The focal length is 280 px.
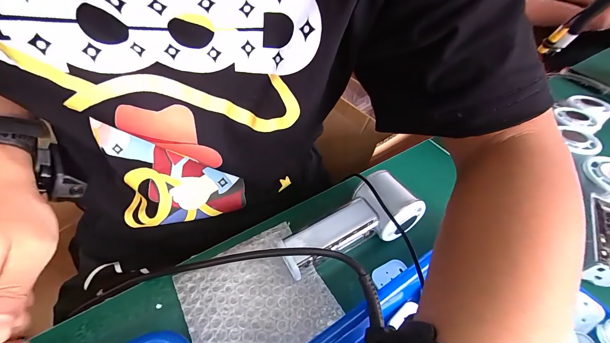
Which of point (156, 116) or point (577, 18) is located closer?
point (156, 116)

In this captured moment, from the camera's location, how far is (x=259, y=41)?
0.22 meters

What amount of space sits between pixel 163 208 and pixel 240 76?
0.534 feet

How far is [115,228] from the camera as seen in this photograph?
1.081ft

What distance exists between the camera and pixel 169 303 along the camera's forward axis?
0.26 m

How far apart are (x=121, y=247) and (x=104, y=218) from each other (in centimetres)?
3.8

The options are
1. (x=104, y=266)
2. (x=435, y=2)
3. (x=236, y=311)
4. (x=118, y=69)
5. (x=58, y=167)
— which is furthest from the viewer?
(x=104, y=266)

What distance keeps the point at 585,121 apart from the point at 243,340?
1.735 feet

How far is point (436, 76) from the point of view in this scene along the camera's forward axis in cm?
19.0

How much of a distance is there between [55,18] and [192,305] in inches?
9.32

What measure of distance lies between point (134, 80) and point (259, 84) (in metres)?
0.09

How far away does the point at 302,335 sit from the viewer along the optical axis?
247mm

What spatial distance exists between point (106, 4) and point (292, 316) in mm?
273

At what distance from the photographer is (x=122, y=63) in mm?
206

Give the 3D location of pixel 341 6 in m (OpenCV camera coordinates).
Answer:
(0.024, -0.107, 0.184)

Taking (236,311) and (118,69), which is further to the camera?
(236,311)

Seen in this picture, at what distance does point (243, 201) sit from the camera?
12.73 inches

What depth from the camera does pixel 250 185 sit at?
1.058 ft

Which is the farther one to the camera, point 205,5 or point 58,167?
point 58,167

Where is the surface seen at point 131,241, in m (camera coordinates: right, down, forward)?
(-0.203, 0.083, 0.333)

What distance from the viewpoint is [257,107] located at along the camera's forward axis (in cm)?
24.1

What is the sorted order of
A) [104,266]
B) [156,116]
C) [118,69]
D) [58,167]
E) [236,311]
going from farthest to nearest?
[104,266] → [58,167] → [236,311] → [156,116] → [118,69]

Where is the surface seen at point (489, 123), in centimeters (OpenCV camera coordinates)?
(12.3, -3.2, 19.0)
